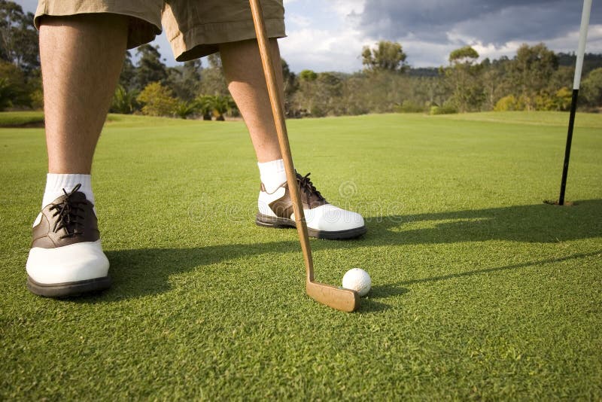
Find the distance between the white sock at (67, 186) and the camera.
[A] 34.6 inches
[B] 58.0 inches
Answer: [A] 34.6 inches
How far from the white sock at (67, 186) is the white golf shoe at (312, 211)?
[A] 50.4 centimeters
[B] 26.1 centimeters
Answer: [A] 50.4 centimeters
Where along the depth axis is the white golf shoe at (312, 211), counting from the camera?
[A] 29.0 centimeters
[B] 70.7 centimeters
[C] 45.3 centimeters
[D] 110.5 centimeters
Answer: [D] 110.5 centimeters
